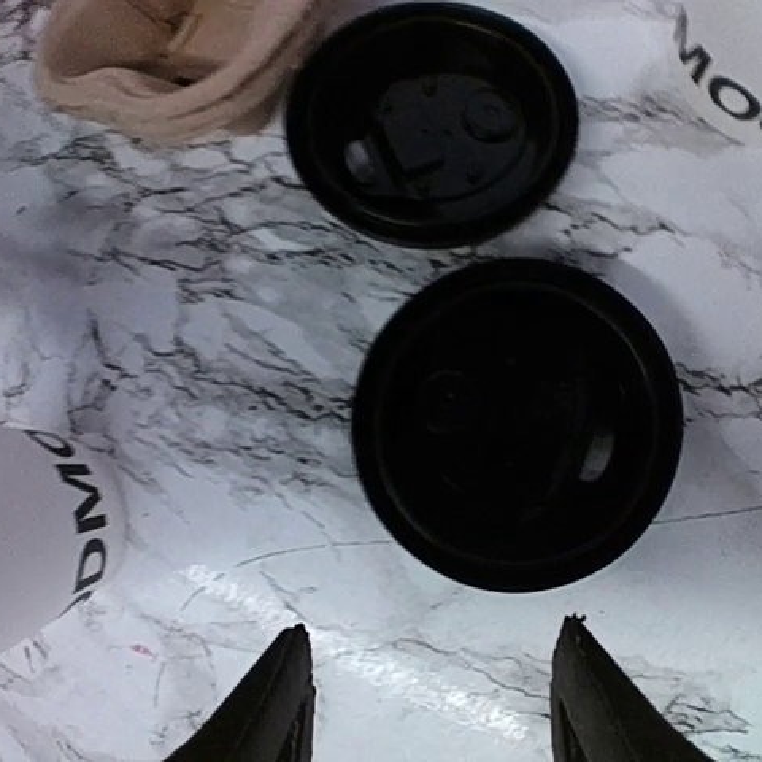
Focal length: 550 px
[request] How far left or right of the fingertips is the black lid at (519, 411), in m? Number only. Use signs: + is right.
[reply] +0.026
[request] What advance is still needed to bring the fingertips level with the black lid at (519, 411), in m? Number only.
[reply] 0.076
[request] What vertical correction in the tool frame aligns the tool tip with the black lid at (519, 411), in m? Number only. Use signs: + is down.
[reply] -0.009
